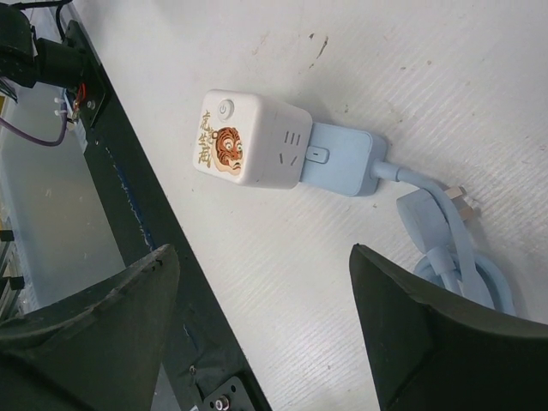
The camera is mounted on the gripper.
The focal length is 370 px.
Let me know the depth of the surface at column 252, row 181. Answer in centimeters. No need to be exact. 23
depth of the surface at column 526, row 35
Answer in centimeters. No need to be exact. 20
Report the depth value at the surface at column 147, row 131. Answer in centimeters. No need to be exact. 44
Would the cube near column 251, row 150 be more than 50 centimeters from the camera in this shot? no
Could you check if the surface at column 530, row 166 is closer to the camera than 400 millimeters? yes
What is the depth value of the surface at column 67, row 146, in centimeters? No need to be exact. 61
